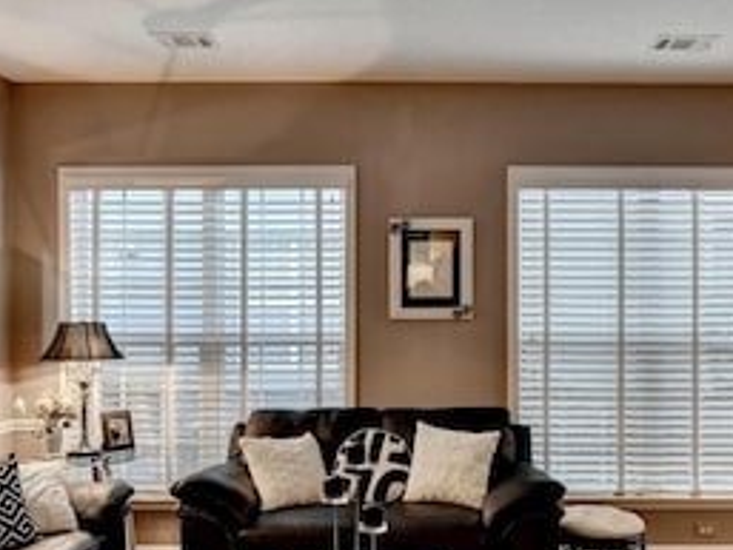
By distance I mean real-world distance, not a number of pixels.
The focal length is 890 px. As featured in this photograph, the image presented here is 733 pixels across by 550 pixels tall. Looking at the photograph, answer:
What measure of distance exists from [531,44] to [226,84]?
1931 millimetres

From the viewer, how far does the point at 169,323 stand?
219 inches

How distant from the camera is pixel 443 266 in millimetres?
5343

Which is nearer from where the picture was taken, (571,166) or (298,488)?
(298,488)

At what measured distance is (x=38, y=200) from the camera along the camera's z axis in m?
5.70

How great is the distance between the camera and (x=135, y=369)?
18.2 ft

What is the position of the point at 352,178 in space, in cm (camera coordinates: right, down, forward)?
(-6, -57, 544)

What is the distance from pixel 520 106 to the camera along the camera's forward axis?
540cm

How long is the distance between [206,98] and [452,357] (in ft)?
7.06

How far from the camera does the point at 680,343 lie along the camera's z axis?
5.19 metres

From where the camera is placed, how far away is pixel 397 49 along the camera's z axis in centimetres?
483

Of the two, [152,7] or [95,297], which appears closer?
[152,7]

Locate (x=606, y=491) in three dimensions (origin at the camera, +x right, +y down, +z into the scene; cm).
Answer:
(145, 131, 515)

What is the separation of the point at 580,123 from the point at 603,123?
0.14 meters

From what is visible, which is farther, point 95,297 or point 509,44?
point 95,297

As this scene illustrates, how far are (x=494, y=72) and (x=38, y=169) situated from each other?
2.81 m

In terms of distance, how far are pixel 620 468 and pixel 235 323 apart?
2.49m

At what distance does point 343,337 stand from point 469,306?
2.56 ft

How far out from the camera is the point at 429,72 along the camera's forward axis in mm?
5238

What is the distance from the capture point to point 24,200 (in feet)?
18.7

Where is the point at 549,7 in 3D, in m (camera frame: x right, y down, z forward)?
(0.86, -1.23, 4.11)
